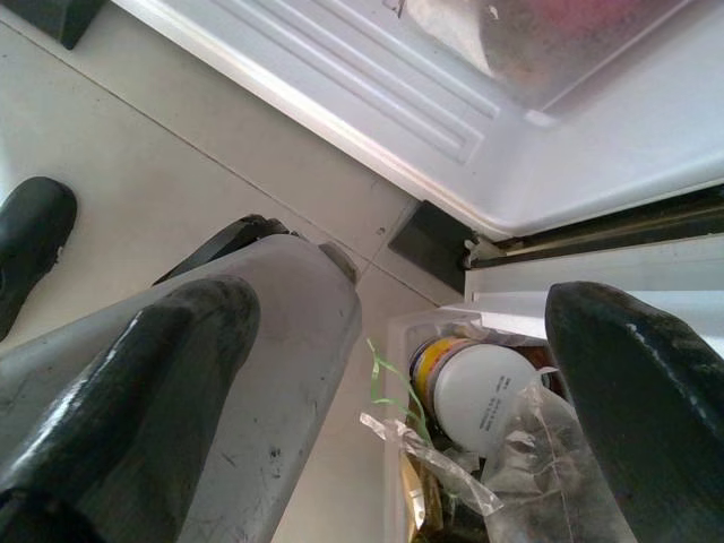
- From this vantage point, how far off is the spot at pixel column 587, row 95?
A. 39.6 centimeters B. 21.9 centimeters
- A.
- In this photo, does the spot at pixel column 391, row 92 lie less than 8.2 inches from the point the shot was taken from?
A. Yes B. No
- B.
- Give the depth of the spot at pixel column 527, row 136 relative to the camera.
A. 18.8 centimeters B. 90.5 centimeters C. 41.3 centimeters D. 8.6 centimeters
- C.
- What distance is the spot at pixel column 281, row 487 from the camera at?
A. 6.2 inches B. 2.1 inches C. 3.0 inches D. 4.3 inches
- D.
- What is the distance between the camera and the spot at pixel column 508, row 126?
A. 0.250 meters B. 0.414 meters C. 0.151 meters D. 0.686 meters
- B.
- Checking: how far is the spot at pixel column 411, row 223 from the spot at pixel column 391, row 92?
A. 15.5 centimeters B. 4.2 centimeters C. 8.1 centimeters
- A.
